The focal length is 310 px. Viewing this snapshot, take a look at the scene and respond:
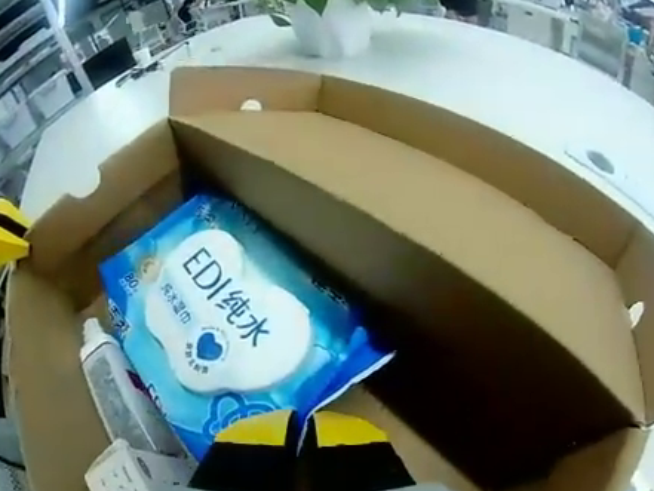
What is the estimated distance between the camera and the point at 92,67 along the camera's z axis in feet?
5.25

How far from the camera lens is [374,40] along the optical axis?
1.811 feet

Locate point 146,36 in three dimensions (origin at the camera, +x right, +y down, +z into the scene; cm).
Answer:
(-313.0, -395.0, 404.2)

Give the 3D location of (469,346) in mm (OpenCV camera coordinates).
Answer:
(48, 32, 92)

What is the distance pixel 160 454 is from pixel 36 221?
0.555ft

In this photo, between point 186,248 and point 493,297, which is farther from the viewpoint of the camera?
point 186,248

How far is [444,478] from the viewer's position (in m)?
0.11

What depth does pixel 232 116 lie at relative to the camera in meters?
0.21

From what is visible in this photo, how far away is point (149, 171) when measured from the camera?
0.19m

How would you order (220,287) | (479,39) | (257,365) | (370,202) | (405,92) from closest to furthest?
(370,202)
(257,365)
(220,287)
(405,92)
(479,39)

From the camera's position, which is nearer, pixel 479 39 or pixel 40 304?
pixel 40 304

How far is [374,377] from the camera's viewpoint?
145 mm

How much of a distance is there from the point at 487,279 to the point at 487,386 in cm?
4.3

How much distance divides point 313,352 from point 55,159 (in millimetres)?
763

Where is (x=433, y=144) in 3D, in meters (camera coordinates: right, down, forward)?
(0.080, -0.076, 0.216)

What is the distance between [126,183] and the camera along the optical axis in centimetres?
18.4

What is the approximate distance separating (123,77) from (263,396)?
1259 mm

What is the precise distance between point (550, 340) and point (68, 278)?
0.27 m

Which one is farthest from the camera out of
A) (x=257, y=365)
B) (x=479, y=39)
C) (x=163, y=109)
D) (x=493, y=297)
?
(x=479, y=39)

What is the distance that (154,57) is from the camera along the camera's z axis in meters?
1.06

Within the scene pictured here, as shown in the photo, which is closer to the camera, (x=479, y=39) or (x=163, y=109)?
(x=163, y=109)

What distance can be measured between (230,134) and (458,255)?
0.434ft

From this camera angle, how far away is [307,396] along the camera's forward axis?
11.7 centimetres
